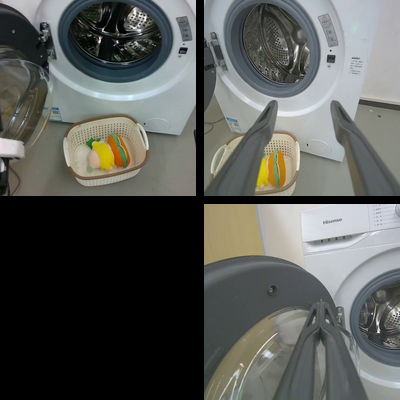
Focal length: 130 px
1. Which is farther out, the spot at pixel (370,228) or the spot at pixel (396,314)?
spot at pixel (396,314)
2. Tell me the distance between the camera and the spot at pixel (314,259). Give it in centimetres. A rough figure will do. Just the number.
41
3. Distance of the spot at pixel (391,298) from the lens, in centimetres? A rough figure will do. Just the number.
68
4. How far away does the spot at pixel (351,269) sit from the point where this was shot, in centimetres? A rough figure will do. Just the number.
37
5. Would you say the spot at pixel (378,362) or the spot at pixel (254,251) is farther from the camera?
spot at pixel (254,251)
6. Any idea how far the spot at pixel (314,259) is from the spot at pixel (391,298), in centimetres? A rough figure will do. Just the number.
55
